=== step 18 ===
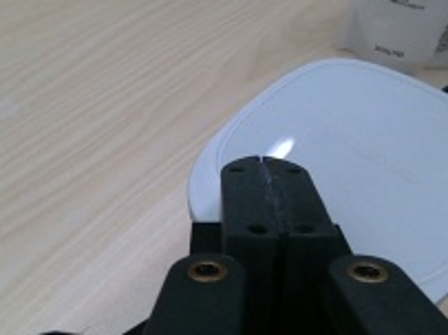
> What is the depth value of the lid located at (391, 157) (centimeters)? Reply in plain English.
12.1 cm, roughly.
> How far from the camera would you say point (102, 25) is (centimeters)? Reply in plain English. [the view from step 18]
I'd say 38.4 cm.
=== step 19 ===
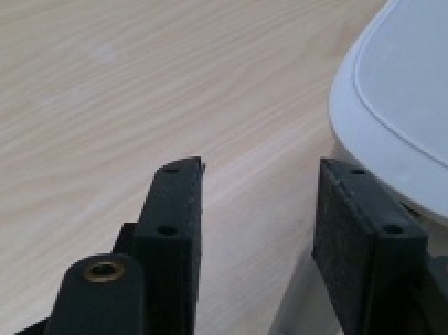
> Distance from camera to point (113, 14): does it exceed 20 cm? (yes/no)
Yes.
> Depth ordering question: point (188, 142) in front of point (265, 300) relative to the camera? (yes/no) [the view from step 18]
No.
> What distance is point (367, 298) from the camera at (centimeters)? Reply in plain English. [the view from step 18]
Around 6.7 cm.
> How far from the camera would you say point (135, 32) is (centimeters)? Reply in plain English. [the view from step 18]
About 37.9 cm from the camera.
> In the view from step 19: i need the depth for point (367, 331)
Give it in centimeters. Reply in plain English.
About 8.3 cm.
